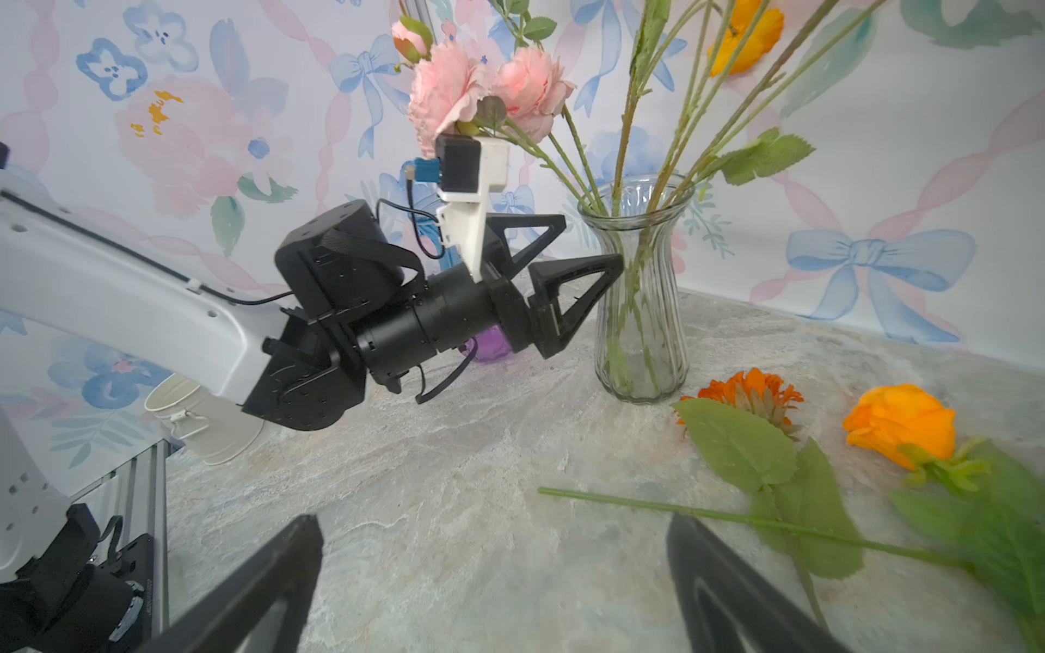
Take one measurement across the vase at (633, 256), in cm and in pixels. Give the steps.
Physical size ~ 22.5 cm
Opposite edges: (630, 401), (636, 175)
Size in the image = sqrt((636 - 630)**2 + (401 - 175)**2) = 226 px
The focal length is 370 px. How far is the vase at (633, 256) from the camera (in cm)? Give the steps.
Depth = focal length * physical size / size in the image = 370 * 22.5 / 226 = 36.8 cm
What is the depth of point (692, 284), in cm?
57.8
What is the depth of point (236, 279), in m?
0.633
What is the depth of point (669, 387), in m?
0.404
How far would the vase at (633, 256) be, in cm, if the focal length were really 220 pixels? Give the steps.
Depth = focal length * physical size / size in the image = 220 * 22.5 / 226 = 21.9 cm
